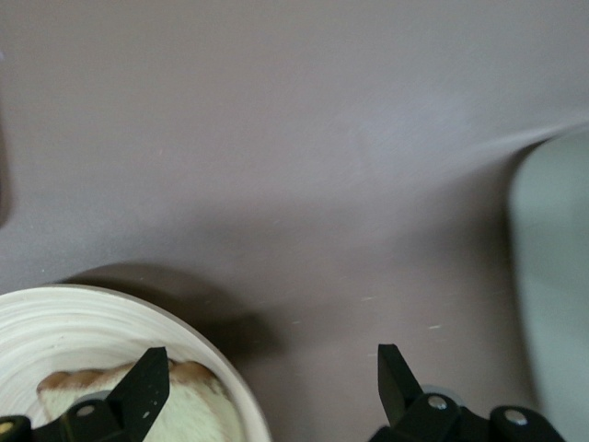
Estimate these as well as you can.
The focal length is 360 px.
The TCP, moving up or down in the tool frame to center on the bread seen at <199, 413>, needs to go 8 centimetres down.
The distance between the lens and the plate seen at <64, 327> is 25 centimetres.
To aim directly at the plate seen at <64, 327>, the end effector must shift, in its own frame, down.
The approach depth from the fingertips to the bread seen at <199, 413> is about 8 centimetres.
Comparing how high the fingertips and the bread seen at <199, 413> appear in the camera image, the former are higher.
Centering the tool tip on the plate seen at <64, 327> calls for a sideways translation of 16 centimetres to the left.
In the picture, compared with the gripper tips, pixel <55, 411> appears lower.
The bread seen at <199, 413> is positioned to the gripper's left.
